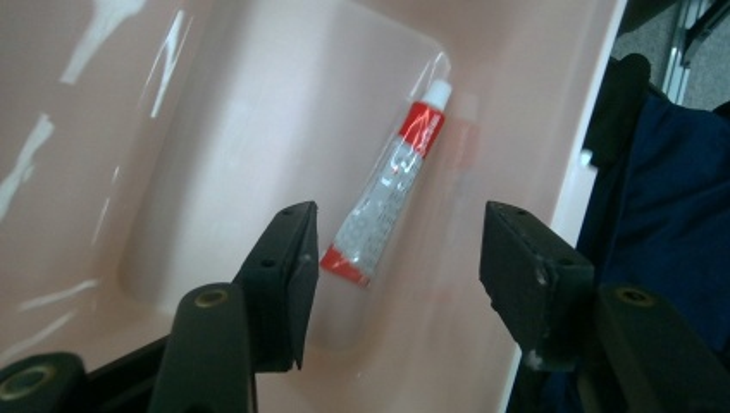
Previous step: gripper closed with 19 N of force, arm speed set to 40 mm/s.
Depth estimate for the small tube at column 391, row 188, please. (Unit: mm) Roughly is fine. Leave out the unit.
Answer: 216
quick check: point column 512, row 219 or point column 116, row 198 closer to cam?
Answer: point column 512, row 219
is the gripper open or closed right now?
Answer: The gripper is open, with a wide gap between its jaws.
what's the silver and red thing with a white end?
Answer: A small squeeze tube
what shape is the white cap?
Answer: Short and roughly cylindrical
Along the viewing direction, how far away is point column 319, row 140 in mm? Roughly is fine. Leave out the unit.
Answer: 218
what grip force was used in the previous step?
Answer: 19 N
Depth of point column 198, row 157 from the viewer in mm? Roughly is fine. Leave out the unit.
Answer: 203
